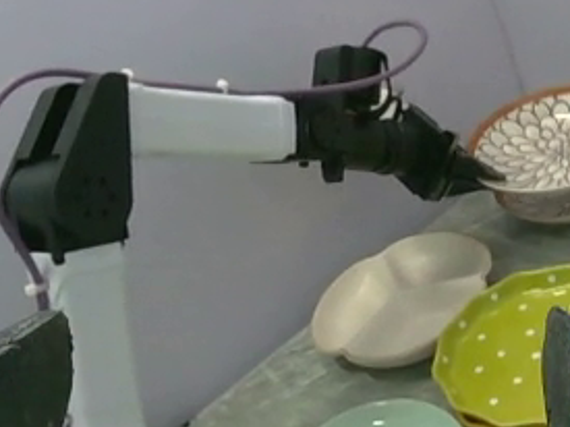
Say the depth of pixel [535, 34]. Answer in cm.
around 105.5 cm
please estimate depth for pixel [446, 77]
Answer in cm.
around 107.2 cm
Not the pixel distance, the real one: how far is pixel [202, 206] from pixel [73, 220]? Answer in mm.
around 367 mm
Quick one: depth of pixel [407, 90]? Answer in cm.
around 104.6 cm
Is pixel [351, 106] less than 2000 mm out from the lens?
yes
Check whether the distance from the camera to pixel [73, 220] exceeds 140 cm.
no
